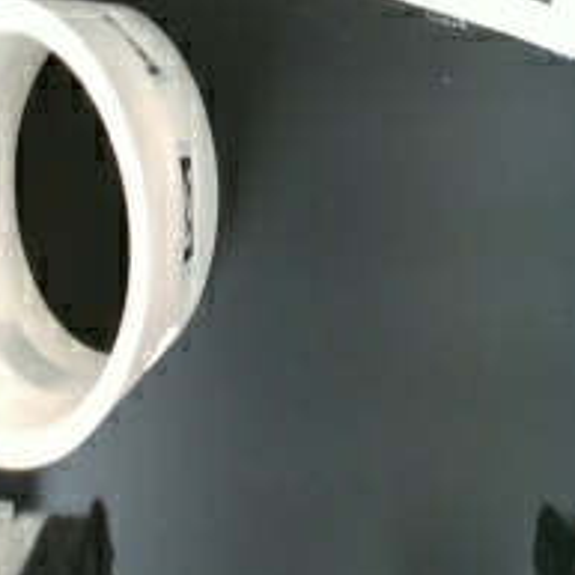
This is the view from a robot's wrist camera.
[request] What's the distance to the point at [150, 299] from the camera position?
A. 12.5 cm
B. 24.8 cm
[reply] A
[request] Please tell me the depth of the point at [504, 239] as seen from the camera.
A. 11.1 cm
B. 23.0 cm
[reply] B
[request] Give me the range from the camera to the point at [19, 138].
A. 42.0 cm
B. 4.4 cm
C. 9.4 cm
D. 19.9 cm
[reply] D
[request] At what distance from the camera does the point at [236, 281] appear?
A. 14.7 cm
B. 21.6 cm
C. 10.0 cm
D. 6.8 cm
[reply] B
